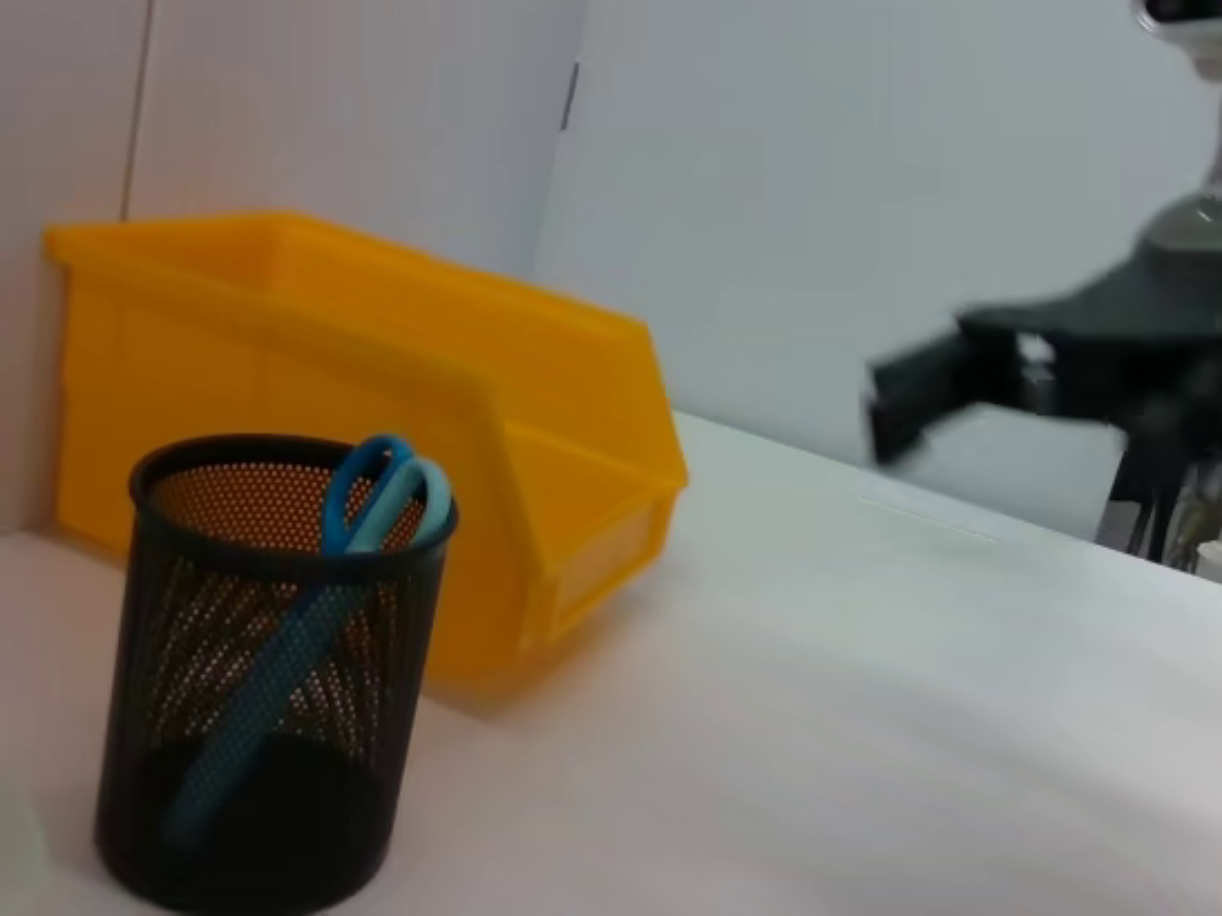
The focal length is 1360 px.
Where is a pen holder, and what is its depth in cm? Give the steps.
Pixel: (271, 653)
Endpoints: (117, 661), (419, 691)
Size in pixels = √((419 − 117)² + (691 − 661)²) = 303 px
Real size ≈ 7.7 cm
Depth = focal length × real size / size in pixels = 1360 × 7.7 / 303 = 34.6 cm
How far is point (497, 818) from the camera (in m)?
0.42
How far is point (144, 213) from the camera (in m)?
0.54
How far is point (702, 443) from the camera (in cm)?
84.0
